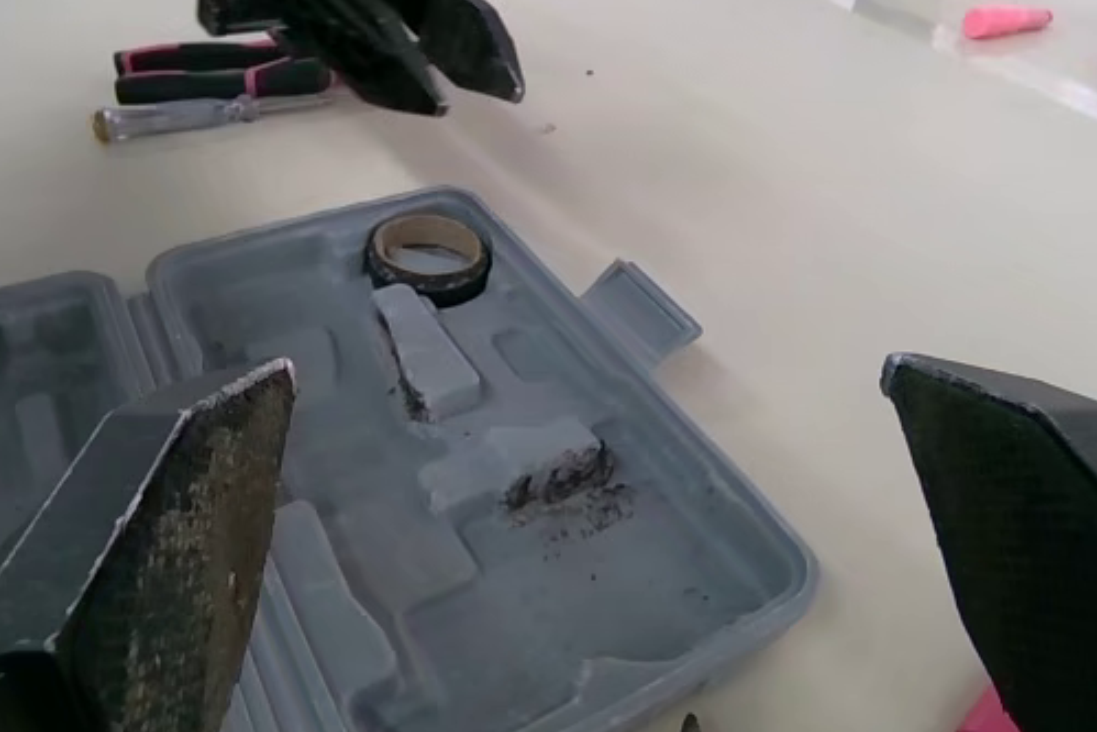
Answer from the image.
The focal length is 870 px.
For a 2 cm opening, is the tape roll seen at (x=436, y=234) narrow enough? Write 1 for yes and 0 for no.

0

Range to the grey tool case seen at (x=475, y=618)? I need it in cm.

Depth: 20.3 cm.

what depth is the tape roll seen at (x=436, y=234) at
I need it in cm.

Around 31.0 cm.

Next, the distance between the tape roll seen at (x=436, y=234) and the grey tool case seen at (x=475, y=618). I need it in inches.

Around 5.9 in.

